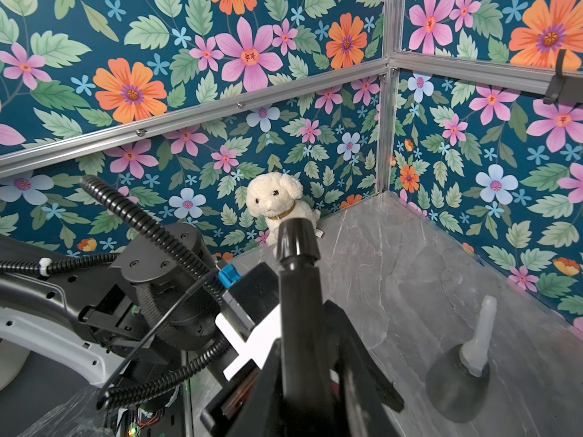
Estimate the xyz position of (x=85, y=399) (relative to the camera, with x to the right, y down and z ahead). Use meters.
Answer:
(-0.417, 0.342, 0.532)

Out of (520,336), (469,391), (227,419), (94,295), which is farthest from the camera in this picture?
(520,336)

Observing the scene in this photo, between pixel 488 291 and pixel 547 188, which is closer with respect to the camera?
pixel 547 188

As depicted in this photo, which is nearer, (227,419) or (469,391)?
(227,419)

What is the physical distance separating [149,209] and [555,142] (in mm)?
853

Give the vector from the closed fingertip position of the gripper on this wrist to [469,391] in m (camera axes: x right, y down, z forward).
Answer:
(0.243, 0.178, 0.239)

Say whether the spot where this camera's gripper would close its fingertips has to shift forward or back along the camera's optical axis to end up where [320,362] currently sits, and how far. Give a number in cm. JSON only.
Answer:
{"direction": "back", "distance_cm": 2.6}

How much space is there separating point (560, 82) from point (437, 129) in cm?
26.9

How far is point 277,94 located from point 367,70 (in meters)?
0.260

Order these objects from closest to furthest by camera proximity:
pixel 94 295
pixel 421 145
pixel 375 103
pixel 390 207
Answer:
pixel 94 295
pixel 421 145
pixel 375 103
pixel 390 207

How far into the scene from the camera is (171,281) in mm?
200

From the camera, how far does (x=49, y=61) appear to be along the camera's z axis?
0.436m

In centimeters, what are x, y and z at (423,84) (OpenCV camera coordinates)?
(33.7, -31.8, 59.9)

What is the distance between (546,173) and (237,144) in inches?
25.53

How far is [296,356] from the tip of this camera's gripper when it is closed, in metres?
0.029

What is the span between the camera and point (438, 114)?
1.939 ft

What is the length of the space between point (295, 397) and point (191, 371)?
0.161 meters

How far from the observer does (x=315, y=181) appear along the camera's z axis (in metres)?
0.780

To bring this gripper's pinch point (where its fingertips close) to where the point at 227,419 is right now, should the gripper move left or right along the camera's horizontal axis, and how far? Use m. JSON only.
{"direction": "left", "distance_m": 0.049}

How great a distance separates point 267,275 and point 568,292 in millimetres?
651

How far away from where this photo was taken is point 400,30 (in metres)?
0.601

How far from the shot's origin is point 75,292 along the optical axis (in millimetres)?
243

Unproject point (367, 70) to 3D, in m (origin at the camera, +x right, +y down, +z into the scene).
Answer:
(0.203, -0.366, 0.632)

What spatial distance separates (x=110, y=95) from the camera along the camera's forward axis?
48.7 centimetres

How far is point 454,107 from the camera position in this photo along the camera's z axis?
54.8 centimetres

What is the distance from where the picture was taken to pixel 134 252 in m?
0.210
